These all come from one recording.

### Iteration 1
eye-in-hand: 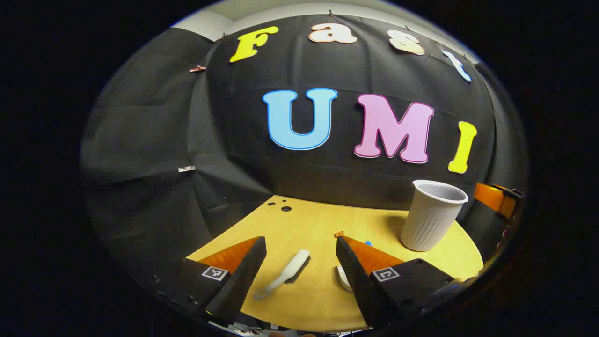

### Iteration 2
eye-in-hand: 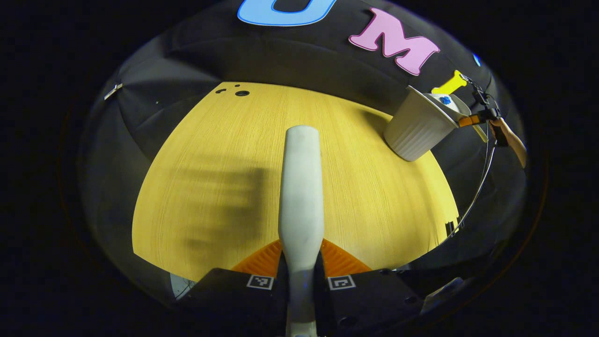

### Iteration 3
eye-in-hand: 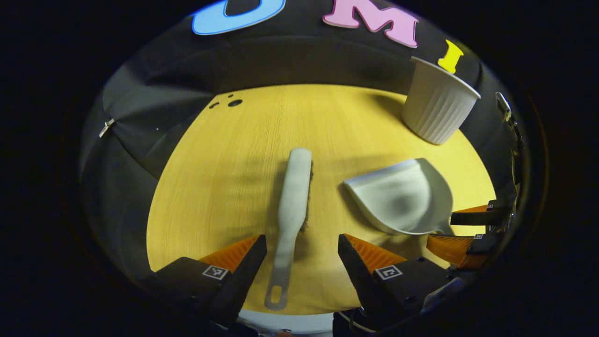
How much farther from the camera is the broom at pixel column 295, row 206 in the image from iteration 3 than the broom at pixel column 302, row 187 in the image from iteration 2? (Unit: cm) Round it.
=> 6 centimeters.
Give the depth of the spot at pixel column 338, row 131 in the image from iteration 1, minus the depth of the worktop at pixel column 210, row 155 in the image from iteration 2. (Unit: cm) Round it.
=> 31 centimeters.
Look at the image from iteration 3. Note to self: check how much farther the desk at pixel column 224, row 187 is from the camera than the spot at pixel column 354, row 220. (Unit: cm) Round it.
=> Roughly 4 centimeters.
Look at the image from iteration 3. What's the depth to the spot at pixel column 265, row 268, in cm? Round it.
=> Roughly 18 centimeters.
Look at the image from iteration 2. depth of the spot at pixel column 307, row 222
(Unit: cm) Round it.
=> Roughly 11 centimeters.
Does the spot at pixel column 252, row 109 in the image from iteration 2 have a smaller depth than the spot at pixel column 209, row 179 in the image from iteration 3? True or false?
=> False.
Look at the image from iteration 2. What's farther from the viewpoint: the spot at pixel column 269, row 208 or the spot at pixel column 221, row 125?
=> The spot at pixel column 221, row 125.
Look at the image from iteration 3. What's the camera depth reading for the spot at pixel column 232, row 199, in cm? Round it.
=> Roughly 25 centimeters.
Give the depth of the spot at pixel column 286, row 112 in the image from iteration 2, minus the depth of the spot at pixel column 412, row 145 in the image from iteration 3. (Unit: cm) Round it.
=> 14 centimeters.
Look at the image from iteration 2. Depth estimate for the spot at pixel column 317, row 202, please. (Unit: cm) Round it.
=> Roughly 11 centimeters.
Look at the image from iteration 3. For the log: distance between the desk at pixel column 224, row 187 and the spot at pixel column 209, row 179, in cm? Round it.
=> Roughly 5 centimeters.
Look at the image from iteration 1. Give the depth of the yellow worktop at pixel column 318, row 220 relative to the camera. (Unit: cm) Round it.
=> Roughly 65 centimeters.
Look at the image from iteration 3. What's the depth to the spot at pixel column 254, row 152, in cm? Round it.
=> Roughly 31 centimeters.
